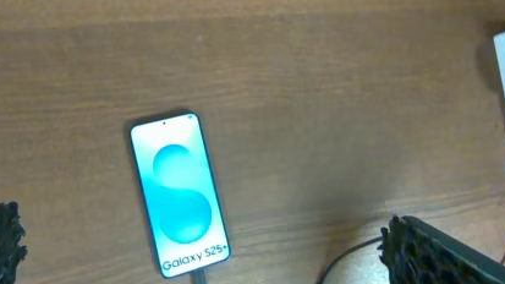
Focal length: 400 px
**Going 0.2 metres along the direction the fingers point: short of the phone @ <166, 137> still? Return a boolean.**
True

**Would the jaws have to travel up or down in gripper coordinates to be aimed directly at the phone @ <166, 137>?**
Down

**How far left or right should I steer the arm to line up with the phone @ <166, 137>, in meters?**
Left by 0.045 metres

